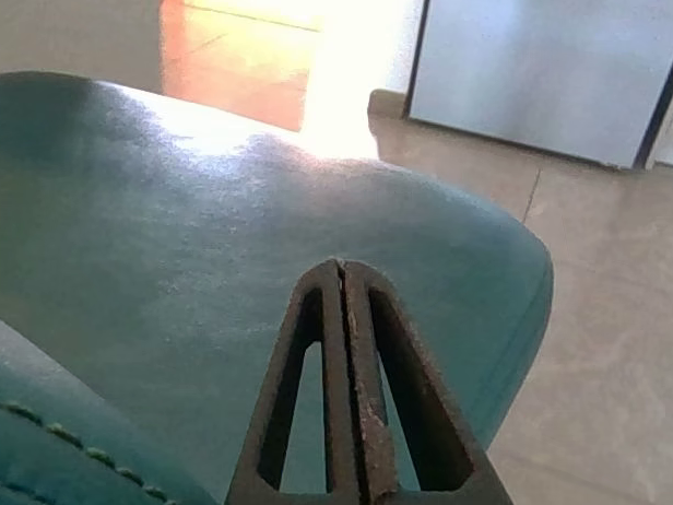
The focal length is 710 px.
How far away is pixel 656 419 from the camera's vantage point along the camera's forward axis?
1.175 m

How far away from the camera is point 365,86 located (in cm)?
227.4

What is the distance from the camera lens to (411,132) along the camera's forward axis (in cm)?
203.1

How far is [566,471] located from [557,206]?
2.793 feet

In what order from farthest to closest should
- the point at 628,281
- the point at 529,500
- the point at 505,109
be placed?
the point at 505,109, the point at 628,281, the point at 529,500

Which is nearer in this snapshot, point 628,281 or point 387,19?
point 628,281

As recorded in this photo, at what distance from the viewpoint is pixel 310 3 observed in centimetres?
291.8

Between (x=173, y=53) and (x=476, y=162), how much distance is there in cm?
111.2

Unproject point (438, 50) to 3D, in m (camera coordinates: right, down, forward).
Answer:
(0.270, -0.535, 1.947)

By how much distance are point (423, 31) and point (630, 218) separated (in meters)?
0.723

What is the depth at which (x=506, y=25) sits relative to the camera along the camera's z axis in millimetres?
1852

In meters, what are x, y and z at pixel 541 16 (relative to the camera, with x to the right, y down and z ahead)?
(0.501, -0.576, 1.812)

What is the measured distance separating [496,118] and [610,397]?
98.3 centimetres

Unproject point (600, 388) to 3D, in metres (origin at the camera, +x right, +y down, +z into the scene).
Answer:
(0.452, 0.235, 1.222)

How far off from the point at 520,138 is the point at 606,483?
3.764ft

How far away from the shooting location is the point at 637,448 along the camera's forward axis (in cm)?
111.2

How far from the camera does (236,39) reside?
2549 millimetres

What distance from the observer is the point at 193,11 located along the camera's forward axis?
2.781m

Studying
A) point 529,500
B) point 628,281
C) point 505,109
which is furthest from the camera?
point 505,109

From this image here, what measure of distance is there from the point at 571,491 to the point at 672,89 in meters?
1.166

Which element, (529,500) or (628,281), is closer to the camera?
(529,500)

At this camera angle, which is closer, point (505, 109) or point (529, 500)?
point (529, 500)

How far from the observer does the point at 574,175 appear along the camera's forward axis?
6.254 feet
